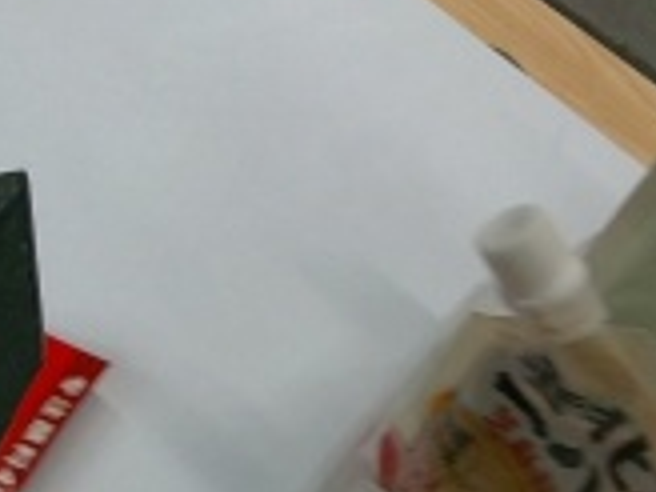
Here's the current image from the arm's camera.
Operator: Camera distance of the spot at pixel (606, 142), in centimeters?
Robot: 44.6cm
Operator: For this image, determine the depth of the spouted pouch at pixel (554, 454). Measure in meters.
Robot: 0.229m
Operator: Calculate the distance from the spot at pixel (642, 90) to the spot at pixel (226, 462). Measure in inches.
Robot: 13.3in
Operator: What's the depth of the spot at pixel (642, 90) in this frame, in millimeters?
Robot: 505mm
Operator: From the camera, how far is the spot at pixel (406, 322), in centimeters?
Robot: 35.8cm
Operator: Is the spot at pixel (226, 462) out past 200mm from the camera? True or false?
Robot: true
